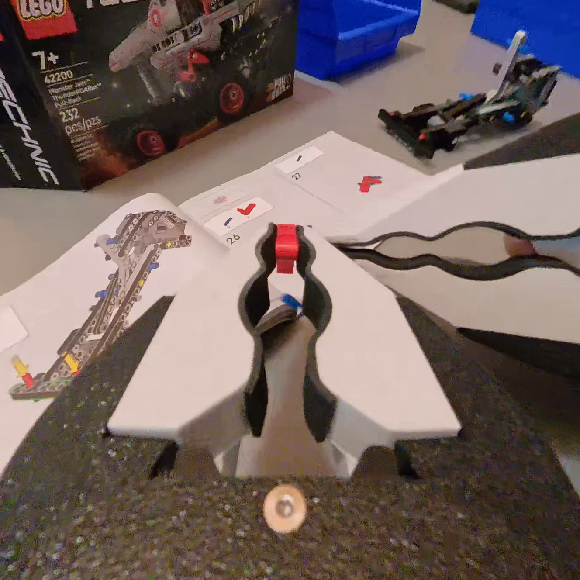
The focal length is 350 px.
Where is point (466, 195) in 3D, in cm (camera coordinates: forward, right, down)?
(11.9, 6.0, -3.3)

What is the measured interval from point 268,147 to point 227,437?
30.4 cm

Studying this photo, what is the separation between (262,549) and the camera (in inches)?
1.91

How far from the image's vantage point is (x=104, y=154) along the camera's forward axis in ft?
0.863

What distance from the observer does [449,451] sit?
0.063 m

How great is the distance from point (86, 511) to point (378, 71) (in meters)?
0.553

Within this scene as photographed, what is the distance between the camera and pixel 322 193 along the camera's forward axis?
11.22 inches

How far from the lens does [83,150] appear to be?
25.0 centimetres

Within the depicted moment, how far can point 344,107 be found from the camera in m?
0.389

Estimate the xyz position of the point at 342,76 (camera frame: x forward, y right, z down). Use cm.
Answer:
(44.7, 6.9, -28.4)

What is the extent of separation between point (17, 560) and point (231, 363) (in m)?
0.042

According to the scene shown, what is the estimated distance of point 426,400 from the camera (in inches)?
2.80

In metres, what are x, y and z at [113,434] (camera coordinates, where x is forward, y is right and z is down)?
(0.065, -0.032, 0.026)

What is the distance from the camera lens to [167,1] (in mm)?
235

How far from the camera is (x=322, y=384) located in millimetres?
74

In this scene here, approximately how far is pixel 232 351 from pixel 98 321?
0.142m
